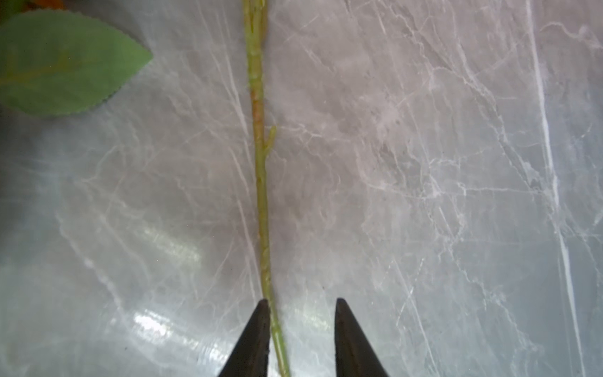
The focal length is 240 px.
### Tell me how far into the scene the spot at (x=471, y=350) sits, measured from the camera. Report lengths in centimetres. A rough figure will do. Spell it out.
sixteen centimetres

### How far away does the leaf at pixel (x=60, y=62) sit from the point where this was shot, in centimetres? A rough figure will do. Spell it out.
nine centimetres

### How far back from the lens is the lone stem at pixel (x=262, y=190), in centimetres? A rough figure will do. Spell it out.
twelve centimetres

